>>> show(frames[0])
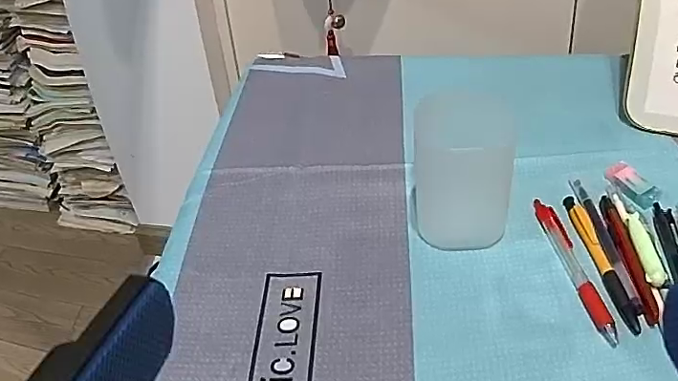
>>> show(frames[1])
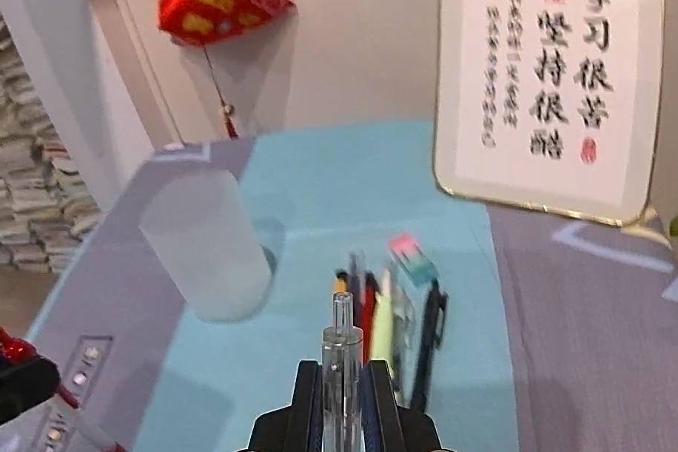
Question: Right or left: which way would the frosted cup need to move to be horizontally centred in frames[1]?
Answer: Right

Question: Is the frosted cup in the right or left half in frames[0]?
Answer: Right

